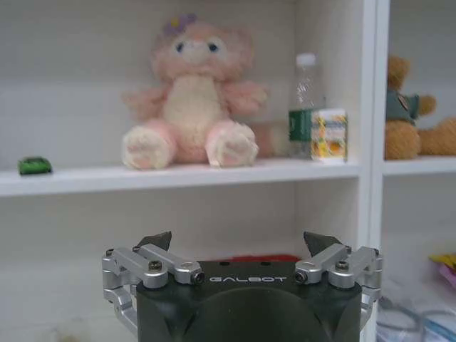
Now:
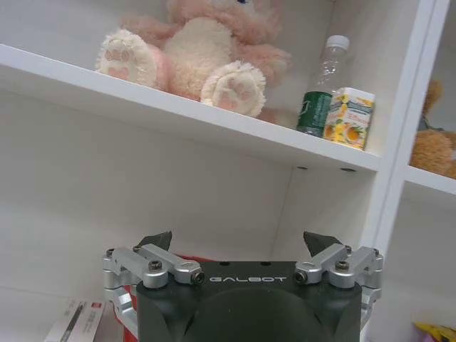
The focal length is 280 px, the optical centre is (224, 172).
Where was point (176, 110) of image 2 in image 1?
[195, 182]
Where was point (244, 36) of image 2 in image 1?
[225, 78]
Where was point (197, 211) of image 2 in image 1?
[226, 221]
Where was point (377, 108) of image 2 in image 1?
[350, 119]
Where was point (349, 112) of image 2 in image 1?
[327, 131]
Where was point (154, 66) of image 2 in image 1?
[165, 145]
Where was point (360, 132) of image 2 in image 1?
[340, 144]
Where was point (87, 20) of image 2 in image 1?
[90, 95]
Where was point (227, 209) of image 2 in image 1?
[250, 212]
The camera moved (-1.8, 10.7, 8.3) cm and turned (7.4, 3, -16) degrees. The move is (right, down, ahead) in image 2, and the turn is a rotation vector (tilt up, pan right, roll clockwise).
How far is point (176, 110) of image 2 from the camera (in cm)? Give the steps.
Same point in image 1: (195, 182)
Lens distortion: small
Corrected for the turn = (195, 182) rotated by (-7.4, -3, 16) degrees = (173, 208)
Parallax in y = 208 − 110 = 98 px
Pixels from centre = 208 − 172 = 36 px
Depth = (focal length × move down − pixels from centre × move ahead) ÷ parallax = (280 × 10.7 − 36 × 8.3) ÷ 98 = (2996 − 298.8) ÷ 98 = 2697.2 ÷ 98 = 27.5 cm
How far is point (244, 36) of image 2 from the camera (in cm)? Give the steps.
Same point in image 1: (225, 78)
Lens distortion: small
Corrected for the turn = (225, 78) rotated by (-7.4, -3, 16) degrees = (231, 118)
Parallax in y = 118 − 36 = 82 px
Pixels from centre = 118 − 172 = -54 px
Depth = (focal length × move down − pixels from centre × move ahead) ÷ parallax = (280 × 10.7 − (-54) × 8.3) ÷ 82 = (2996 − (-448.2)) ÷ 82 = 3444.2 ÷ 82 = 42.0 cm
